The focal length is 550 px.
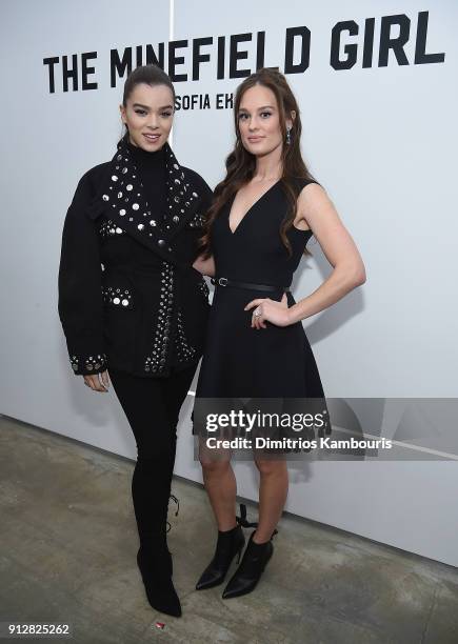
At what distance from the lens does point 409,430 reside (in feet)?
6.75

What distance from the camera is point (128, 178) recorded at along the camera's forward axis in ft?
5.18

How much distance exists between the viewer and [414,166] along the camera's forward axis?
183 cm

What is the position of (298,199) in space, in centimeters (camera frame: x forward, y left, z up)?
(156, -20, 35)

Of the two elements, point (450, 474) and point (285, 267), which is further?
point (450, 474)

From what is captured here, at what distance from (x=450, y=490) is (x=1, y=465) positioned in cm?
207

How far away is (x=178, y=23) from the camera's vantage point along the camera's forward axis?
86.4 inches

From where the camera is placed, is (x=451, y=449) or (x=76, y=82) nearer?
(x=451, y=449)

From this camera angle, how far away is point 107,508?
238cm

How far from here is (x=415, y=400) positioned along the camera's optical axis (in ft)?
6.57

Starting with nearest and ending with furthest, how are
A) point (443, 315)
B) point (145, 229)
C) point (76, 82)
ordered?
1. point (145, 229)
2. point (443, 315)
3. point (76, 82)

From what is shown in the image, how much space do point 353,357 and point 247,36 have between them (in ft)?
4.15

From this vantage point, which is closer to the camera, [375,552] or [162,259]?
[162,259]

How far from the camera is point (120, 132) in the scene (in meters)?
2.46

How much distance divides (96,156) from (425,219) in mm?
1520

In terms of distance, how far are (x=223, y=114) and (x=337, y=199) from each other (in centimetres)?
58

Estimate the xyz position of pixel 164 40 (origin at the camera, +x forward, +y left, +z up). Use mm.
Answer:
(2242, 262, 1150)

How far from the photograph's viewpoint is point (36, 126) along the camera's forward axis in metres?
2.72

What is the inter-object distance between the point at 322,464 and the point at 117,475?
1.03 metres

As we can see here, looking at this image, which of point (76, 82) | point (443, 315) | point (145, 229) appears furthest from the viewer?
point (76, 82)

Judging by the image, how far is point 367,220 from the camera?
1956mm

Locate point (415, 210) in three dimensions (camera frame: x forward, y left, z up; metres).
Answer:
(1.86, -0.63, 0.38)

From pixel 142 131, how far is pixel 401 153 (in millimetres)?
879
